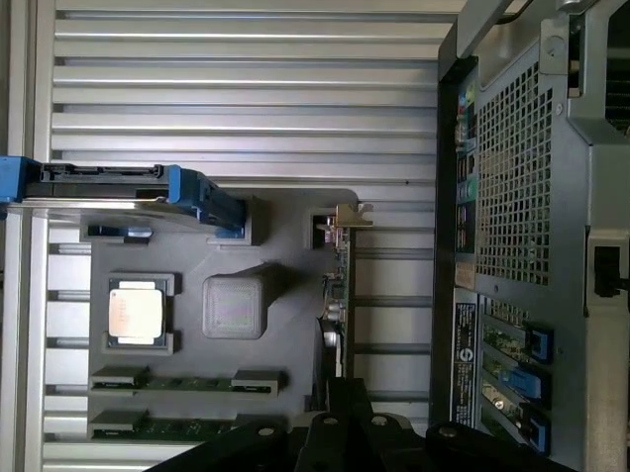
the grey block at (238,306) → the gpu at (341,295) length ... 0.091 m
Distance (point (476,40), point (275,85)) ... 0.160 m
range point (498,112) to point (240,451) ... 0.230 m
